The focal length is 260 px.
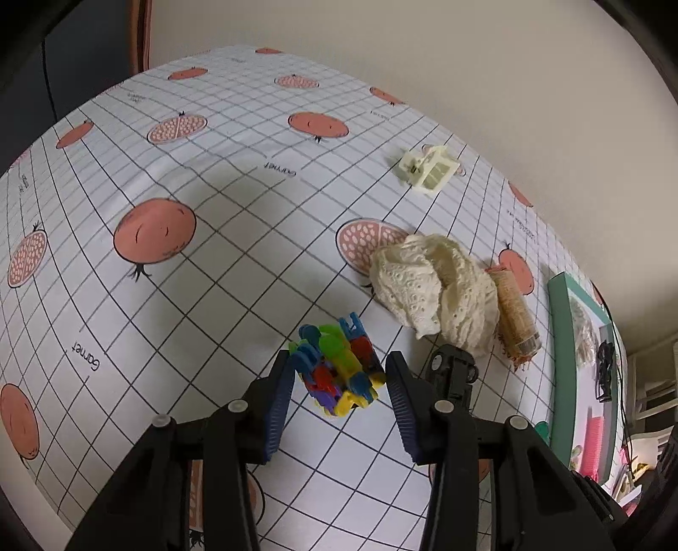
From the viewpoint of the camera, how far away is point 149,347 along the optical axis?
123mm

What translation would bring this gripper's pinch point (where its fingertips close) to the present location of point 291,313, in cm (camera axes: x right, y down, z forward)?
(-2.9, -2.2, 2.9)

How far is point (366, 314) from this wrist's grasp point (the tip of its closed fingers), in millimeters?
51

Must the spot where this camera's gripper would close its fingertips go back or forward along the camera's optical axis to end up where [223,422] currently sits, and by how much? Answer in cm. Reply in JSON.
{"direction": "back", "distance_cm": 6.5}

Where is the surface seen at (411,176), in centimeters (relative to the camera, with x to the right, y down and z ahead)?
(7.2, -11.5, 23.3)

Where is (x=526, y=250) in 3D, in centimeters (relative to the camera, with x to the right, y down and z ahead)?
(25.1, -5.5, 27.8)

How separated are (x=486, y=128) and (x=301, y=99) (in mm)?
313

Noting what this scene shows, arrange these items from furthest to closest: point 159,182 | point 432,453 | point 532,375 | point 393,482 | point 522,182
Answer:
point 522,182 > point 532,375 > point 159,182 > point 393,482 > point 432,453

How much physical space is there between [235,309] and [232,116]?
0.230m

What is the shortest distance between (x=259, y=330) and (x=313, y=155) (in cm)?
17.5

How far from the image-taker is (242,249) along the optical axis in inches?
6.57

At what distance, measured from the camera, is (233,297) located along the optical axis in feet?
0.499

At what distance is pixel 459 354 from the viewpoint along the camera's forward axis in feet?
0.501

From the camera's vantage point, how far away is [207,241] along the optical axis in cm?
16.2

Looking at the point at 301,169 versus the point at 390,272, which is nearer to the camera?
the point at 390,272

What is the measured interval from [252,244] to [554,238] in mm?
477

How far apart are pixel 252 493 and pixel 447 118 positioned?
53.5 centimetres

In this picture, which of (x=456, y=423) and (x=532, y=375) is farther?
(x=532, y=375)

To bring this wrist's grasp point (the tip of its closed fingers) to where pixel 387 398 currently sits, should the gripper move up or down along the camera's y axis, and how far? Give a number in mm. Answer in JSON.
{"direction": "down", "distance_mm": 32}

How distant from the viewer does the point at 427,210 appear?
24.0cm

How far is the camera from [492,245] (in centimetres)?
25.2

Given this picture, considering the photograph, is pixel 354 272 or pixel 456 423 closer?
pixel 456 423

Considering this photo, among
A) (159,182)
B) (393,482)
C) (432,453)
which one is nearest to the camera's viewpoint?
(432,453)

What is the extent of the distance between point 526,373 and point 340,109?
0.381 m

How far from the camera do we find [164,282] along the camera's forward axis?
141 mm

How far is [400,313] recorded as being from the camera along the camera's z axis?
0.150 m

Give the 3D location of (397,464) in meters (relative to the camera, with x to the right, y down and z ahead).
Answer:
(0.037, 0.109, 0.136)
